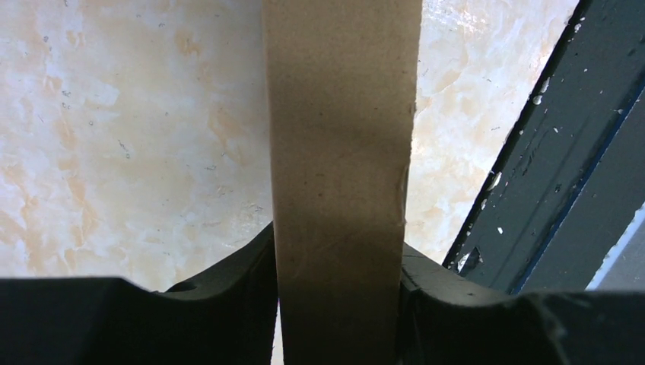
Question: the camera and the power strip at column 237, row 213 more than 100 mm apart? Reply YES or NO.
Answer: This photo doesn't show any power strip.

